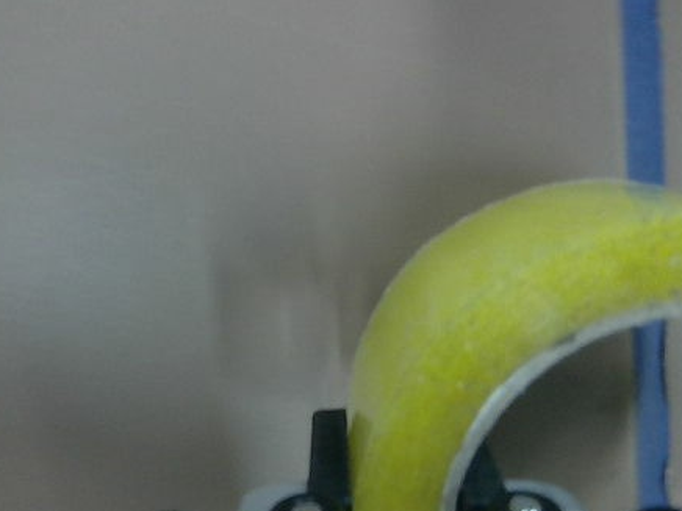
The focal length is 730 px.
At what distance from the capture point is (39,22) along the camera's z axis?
17.4 centimetres

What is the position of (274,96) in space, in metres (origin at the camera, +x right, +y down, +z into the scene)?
(-0.016, -0.040, 0.183)

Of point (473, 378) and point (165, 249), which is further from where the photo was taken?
point (165, 249)

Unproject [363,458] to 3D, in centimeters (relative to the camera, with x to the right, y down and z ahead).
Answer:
(0.4, 3.7, 13.1)

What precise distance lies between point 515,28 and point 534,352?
0.096m

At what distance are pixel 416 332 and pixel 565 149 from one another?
0.273 feet

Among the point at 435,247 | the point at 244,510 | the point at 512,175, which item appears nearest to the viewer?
the point at 244,510

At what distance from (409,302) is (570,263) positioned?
1.65 inches

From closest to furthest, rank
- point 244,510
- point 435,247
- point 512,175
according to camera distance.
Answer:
point 244,510
point 435,247
point 512,175

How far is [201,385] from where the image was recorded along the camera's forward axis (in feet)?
0.637

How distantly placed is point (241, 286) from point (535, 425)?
9.3cm

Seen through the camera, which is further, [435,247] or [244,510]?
[435,247]

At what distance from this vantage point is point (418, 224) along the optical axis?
0.634 feet

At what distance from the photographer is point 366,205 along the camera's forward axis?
0.626ft

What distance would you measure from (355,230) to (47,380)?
0.292 ft

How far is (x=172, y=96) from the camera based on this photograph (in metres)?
0.181

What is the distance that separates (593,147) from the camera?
0.640 ft

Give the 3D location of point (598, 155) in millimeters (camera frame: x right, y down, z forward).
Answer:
(69, -27, 196)

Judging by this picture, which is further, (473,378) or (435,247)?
(435,247)

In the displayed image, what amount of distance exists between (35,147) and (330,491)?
0.372 feet

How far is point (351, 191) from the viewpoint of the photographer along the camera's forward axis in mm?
190

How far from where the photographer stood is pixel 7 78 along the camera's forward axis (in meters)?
0.176

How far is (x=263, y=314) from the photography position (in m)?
0.193
